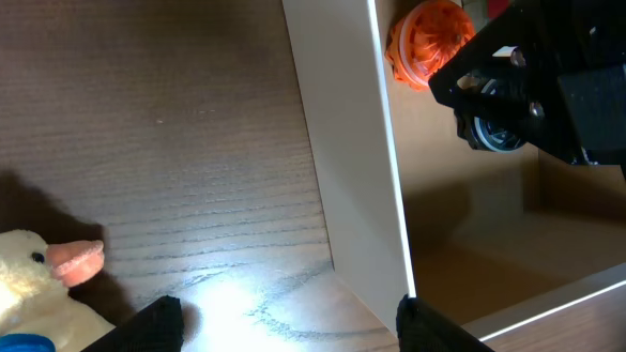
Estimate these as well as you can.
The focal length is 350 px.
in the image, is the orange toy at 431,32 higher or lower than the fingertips Higher
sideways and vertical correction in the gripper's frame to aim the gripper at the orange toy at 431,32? Right by 0.088 m, up by 0.067 m
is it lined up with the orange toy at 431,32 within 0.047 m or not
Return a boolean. False
